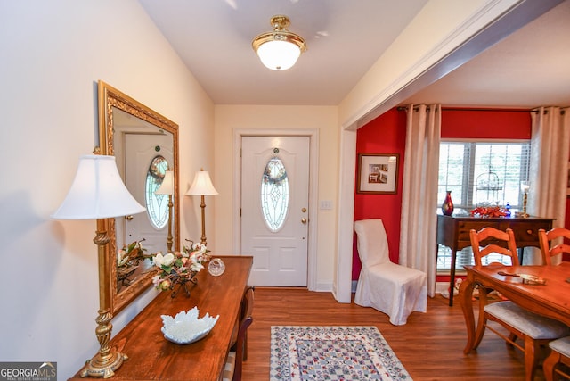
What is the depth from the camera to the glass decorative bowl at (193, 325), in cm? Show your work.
Opposite edges: (161, 331), (219, 317)
Real size across the line of sight ~ 26.7 cm
Size in pixels = sqrt((219 - 161)**2 + (331 - 317)**2) = 60 px
Focal length ~ 240 px
Distance = focal length * real size / size in pixels = 240 * 26.7 / 60 = 106.8 cm
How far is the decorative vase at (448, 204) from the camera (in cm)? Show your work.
Opposite edges: (448, 190), (448, 216)
Real size across the line of sight ~ 30.4 cm
Size in pixels = 216 - 190 = 26 px
Distance = focal length * real size / size in pixels = 240 * 30.4 / 26 = 280.6 cm
